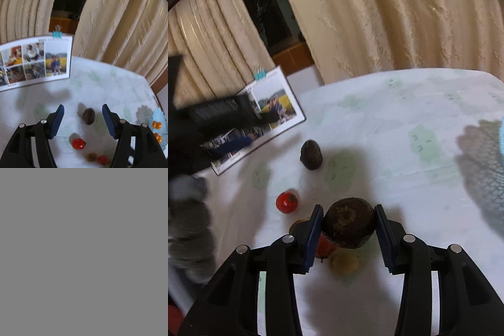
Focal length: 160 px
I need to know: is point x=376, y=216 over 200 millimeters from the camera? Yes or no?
No
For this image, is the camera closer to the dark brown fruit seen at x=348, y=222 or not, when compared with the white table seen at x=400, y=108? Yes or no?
Yes
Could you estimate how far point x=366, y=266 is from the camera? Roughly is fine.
127 millimeters
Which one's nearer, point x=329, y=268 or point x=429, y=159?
Point x=329, y=268
